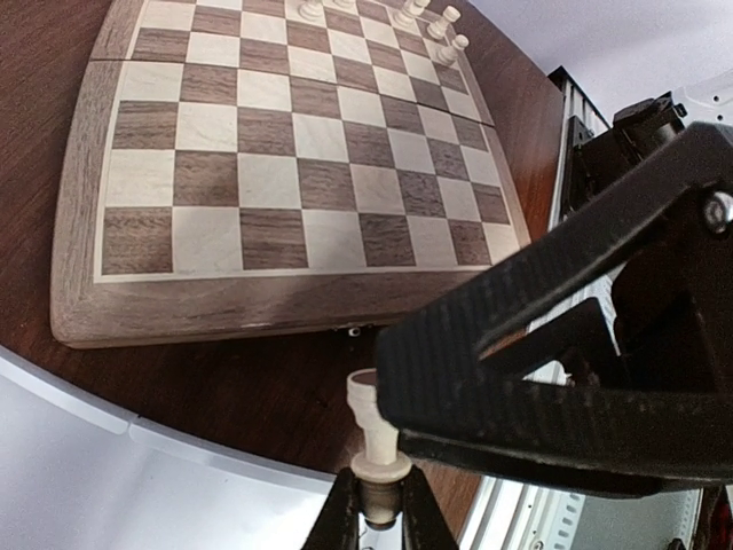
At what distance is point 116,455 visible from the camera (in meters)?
0.13

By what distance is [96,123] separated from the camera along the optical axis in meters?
0.14

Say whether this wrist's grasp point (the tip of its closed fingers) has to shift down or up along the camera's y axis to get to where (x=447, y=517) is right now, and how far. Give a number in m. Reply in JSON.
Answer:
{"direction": "down", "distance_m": 0.085}

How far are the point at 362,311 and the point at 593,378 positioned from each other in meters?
0.11

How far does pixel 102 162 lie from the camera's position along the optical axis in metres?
0.13

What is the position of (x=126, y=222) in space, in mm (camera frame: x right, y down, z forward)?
(-104, -27, 136)

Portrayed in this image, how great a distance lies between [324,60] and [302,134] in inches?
2.67

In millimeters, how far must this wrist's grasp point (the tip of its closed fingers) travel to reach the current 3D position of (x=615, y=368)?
79

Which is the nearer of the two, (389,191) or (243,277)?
(243,277)

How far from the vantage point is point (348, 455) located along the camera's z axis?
0.18 metres

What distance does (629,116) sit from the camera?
30.6cm

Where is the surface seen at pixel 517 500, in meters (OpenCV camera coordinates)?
(0.097, 0.149, 0.228)

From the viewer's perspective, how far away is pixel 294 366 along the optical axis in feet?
0.60

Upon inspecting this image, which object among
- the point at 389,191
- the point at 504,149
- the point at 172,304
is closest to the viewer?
the point at 172,304

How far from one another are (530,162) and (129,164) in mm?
342

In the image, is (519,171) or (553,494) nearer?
(553,494)

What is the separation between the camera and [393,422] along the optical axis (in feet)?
0.18

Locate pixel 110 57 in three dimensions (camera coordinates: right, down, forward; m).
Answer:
(-0.140, -0.120, 0.144)

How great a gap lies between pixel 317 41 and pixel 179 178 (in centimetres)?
13.9

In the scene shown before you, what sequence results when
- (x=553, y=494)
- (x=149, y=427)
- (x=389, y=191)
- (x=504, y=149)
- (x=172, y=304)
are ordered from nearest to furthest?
(x=149, y=427) < (x=172, y=304) < (x=389, y=191) < (x=553, y=494) < (x=504, y=149)

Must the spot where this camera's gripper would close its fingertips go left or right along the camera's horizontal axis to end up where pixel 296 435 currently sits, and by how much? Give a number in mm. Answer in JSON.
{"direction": "left", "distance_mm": 40}

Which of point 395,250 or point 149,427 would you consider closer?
point 149,427

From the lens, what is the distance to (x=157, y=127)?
0.15 meters

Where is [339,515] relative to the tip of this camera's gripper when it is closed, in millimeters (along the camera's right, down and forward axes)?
(-9, -6, -23)

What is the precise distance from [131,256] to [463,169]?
0.21m

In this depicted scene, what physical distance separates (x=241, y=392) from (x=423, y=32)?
0.31 metres

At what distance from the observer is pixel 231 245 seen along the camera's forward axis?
0.518 ft
